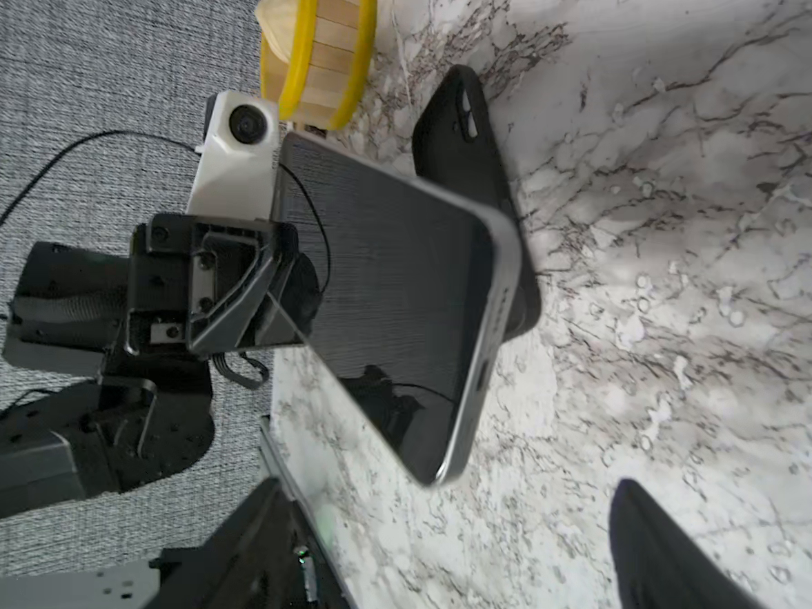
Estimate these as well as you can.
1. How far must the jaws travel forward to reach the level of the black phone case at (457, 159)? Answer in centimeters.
21.1 cm
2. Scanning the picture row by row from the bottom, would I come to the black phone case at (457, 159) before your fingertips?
no
